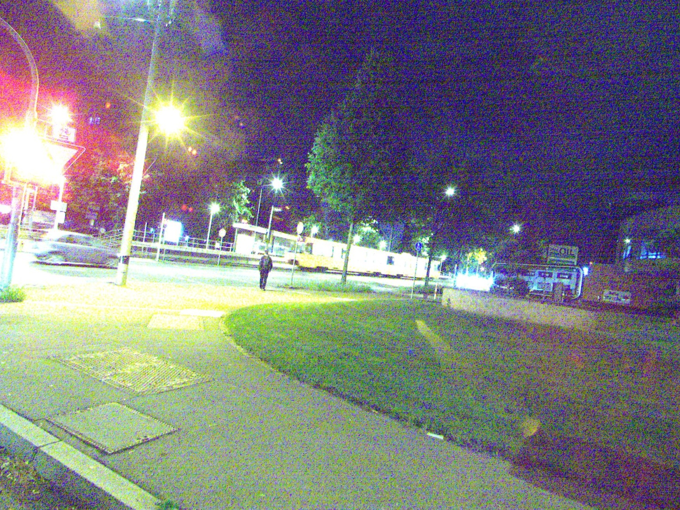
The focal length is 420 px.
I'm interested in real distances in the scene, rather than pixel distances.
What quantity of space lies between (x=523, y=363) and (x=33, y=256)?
18647 millimetres

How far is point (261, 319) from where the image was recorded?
8.45 meters

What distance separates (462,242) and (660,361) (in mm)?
31718

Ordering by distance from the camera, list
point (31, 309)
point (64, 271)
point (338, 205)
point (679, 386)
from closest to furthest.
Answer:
point (679, 386), point (31, 309), point (64, 271), point (338, 205)

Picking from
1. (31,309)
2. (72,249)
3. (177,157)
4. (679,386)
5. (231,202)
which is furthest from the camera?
(177,157)

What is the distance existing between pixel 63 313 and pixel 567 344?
8425 mm

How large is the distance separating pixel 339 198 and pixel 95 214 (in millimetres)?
50752

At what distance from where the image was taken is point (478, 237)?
4407cm

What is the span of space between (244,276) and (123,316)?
19.2m

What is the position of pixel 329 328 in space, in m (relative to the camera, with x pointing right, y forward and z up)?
(-0.18, 7.11, -1.21)

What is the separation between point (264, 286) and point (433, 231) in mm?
20960

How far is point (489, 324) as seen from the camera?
22.4 ft

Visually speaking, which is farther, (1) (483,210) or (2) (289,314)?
(1) (483,210)

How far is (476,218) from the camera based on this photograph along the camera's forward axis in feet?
121

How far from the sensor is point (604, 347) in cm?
617

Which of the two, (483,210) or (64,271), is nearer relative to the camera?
(64,271)

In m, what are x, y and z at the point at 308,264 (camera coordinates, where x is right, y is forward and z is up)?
(-3.27, 43.71, -1.02)

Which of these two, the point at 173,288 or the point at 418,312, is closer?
the point at 418,312

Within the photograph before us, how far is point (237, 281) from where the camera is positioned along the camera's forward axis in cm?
2271

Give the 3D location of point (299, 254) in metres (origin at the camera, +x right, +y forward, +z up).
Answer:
(-4.14, 42.59, 0.06)

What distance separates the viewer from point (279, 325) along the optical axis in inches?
300

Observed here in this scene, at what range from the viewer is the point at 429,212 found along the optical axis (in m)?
35.6

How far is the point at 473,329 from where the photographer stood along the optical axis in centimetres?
664
